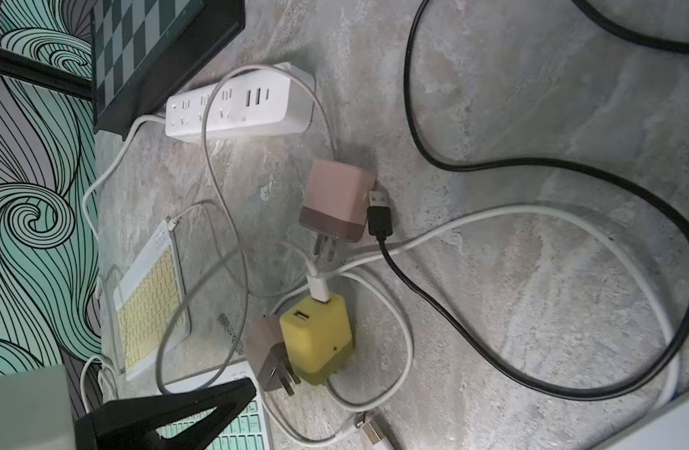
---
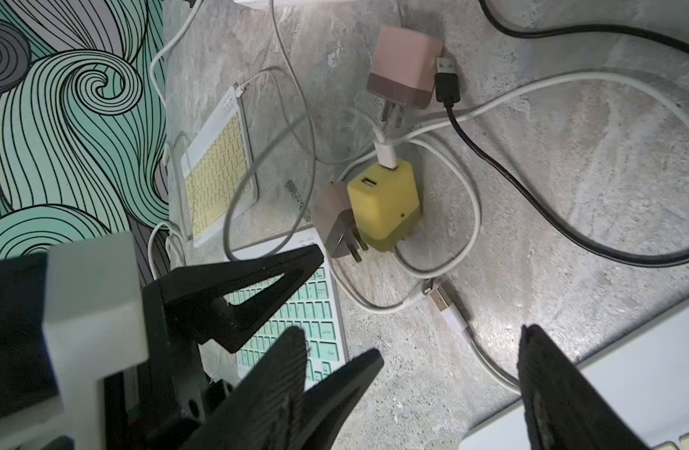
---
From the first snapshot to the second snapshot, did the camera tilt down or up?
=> down
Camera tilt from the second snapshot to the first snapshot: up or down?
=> up
